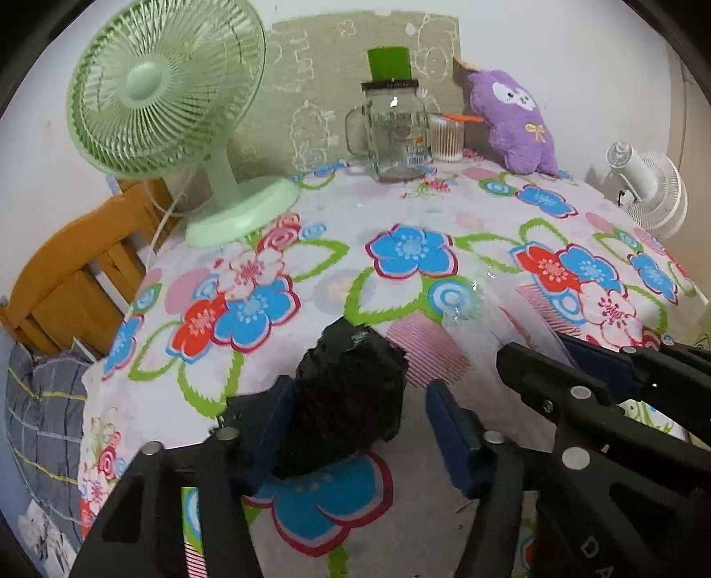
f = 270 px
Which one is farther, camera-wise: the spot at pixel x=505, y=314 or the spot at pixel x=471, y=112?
the spot at pixel x=471, y=112
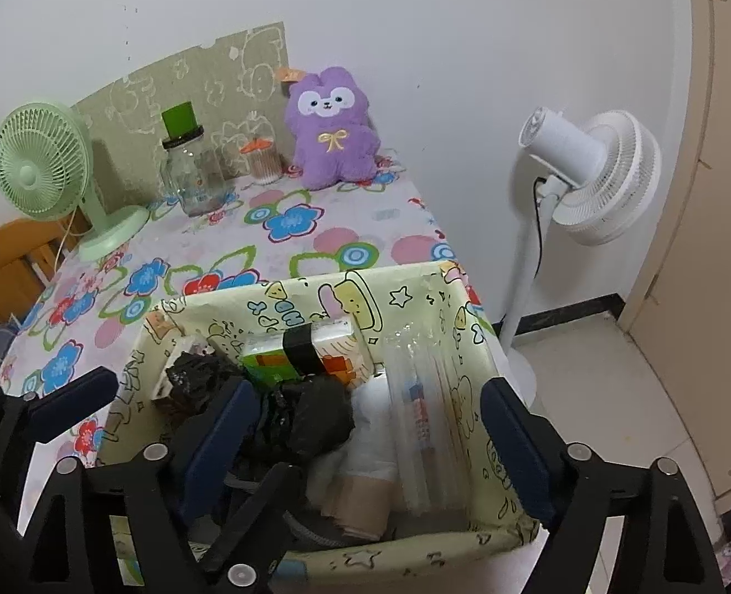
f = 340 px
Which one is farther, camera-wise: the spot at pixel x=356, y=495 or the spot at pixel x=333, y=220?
the spot at pixel x=333, y=220
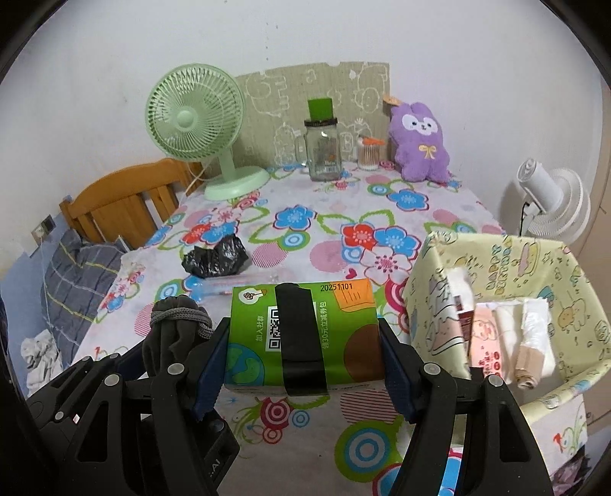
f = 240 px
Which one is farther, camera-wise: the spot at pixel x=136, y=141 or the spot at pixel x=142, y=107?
the spot at pixel x=136, y=141
